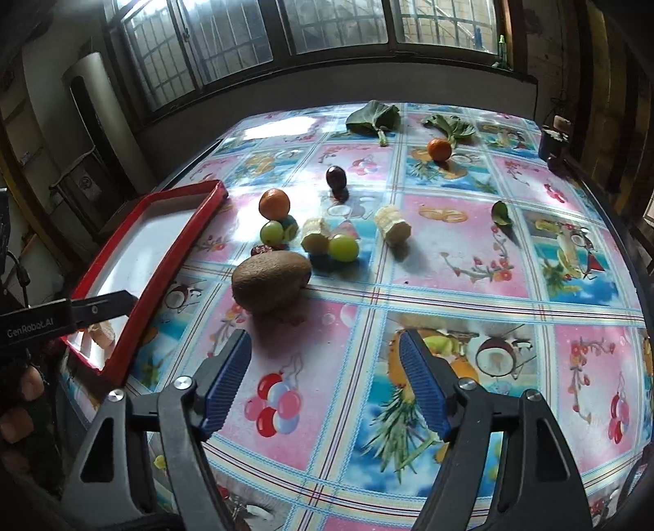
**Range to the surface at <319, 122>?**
477 millimeters

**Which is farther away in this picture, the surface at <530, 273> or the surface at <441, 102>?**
The surface at <441, 102>

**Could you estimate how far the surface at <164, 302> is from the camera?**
227 millimeters

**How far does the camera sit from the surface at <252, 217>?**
292 millimeters

